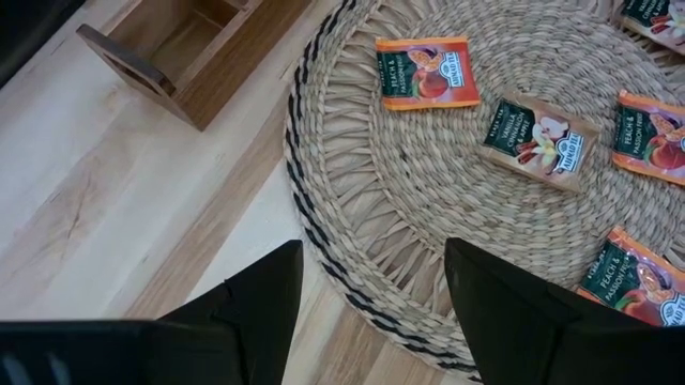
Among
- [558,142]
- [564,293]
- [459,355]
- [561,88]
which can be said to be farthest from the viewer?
[561,88]

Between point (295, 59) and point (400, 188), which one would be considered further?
point (295, 59)

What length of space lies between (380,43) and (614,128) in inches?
7.68

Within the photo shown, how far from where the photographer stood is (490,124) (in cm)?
26.4

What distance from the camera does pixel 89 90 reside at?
0.27m

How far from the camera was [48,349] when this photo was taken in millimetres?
35

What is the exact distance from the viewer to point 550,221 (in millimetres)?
249

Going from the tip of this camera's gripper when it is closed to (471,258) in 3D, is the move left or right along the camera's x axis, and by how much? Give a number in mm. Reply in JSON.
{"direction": "right", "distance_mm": 22}

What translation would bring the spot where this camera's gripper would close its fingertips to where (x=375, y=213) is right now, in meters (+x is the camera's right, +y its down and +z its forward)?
(0.012, -0.006, 0.139)

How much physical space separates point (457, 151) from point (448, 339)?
0.13 meters

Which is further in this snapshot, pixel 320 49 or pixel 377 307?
pixel 320 49

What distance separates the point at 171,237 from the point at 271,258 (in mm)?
185

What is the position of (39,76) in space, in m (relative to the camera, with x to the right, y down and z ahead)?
(-0.245, -0.096, 0.276)

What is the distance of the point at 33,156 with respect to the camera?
0.26 m

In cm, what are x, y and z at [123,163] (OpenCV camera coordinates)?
(-16.6, -2.5, 25.8)

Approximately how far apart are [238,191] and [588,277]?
252mm

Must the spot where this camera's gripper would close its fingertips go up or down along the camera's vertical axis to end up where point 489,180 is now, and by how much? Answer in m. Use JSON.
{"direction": "up", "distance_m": 0.031}

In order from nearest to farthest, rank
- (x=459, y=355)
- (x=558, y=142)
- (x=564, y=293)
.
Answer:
1. (x=564, y=293)
2. (x=459, y=355)
3. (x=558, y=142)

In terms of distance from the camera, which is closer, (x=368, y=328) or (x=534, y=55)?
(x=368, y=328)

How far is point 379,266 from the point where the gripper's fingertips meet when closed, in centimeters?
13.4

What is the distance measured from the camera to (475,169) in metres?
0.26

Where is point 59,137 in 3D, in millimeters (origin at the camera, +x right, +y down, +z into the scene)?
(-218, -45, 263)

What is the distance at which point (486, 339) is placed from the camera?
0.08m

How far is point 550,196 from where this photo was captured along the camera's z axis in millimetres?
253

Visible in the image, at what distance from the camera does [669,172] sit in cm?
25.2

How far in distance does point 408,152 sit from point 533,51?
0.457 feet

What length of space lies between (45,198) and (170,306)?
0.12 metres
